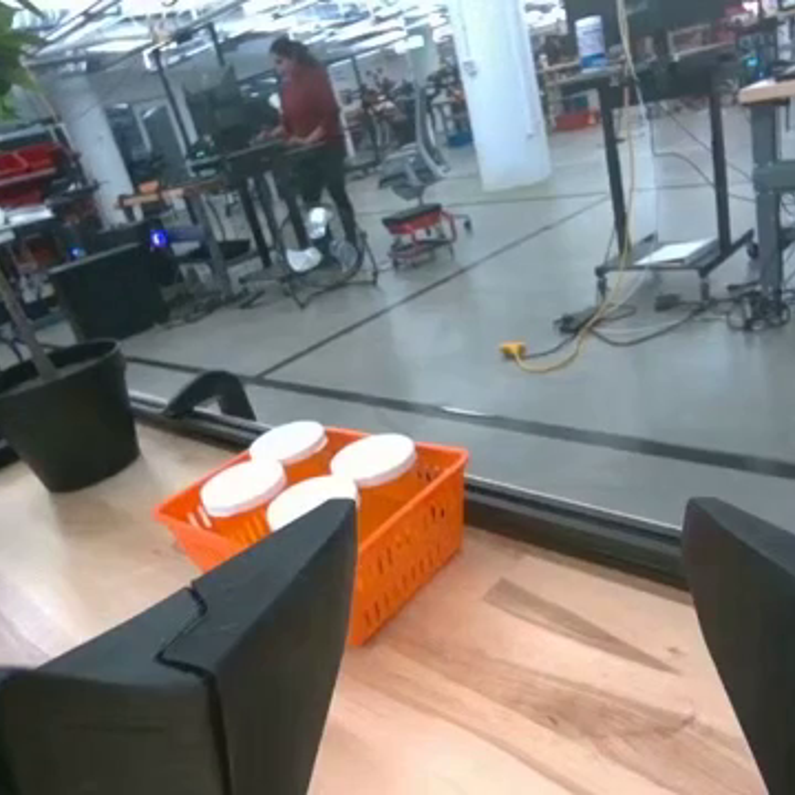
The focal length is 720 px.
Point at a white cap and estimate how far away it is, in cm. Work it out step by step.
Location: (305, 489)
Opposite edges: (267, 513), (352, 482)
Size in the image = √((352 - 267)² + (513 - 482)²) = 90 px
Real size ≈ 4.4 cm
Distance = focal length · real size / size in the image = 720 · 4.4 / 90 = 35.2 cm
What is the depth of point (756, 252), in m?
3.019
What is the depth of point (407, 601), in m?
0.369
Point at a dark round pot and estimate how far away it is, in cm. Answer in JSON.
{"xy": [65, 420], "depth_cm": 57.3}
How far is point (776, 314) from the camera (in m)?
2.726
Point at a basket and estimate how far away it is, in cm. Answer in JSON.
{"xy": [409, 548], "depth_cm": 35.4}
